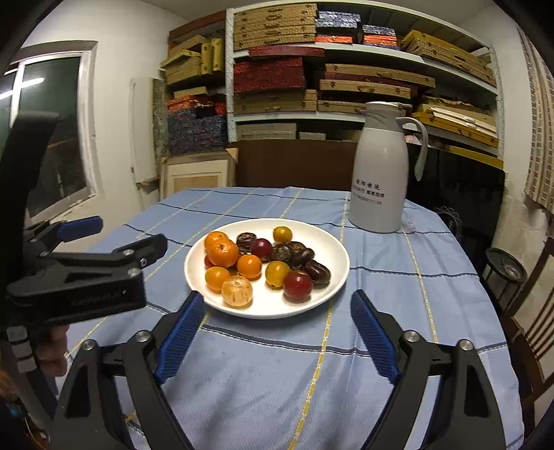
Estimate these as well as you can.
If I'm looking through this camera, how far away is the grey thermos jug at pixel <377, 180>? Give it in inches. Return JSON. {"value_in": 16.0}
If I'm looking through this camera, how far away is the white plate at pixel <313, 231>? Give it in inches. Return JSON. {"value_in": 16.0}
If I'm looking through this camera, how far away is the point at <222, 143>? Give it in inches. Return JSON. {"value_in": 53.6}
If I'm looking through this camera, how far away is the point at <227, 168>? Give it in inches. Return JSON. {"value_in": 50.4}
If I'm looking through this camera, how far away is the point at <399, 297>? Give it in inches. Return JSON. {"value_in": 10.8}
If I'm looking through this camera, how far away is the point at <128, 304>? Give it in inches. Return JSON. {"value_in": 3.4}
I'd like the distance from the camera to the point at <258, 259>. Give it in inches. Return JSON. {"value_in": 12.4}
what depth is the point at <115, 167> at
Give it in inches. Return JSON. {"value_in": 42.0}
